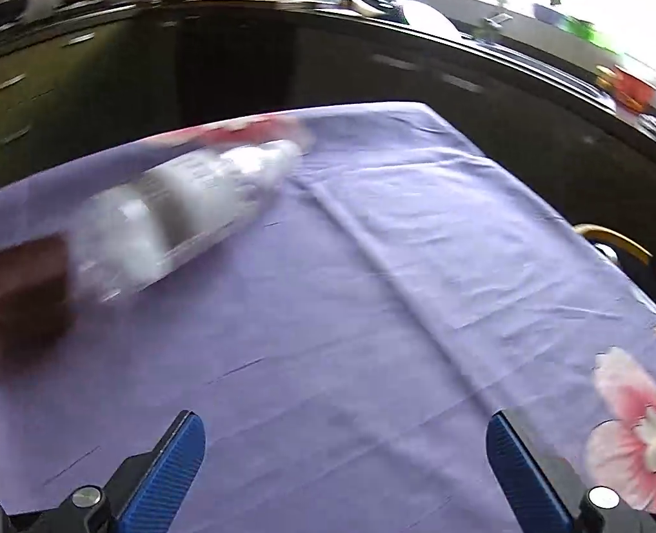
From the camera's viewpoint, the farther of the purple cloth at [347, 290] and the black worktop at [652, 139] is the black worktop.
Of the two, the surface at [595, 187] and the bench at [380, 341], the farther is the surface at [595, 187].
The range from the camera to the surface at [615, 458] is 16 cm.
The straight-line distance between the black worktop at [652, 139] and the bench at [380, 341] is 75 cm.
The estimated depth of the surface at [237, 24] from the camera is 106 cm.
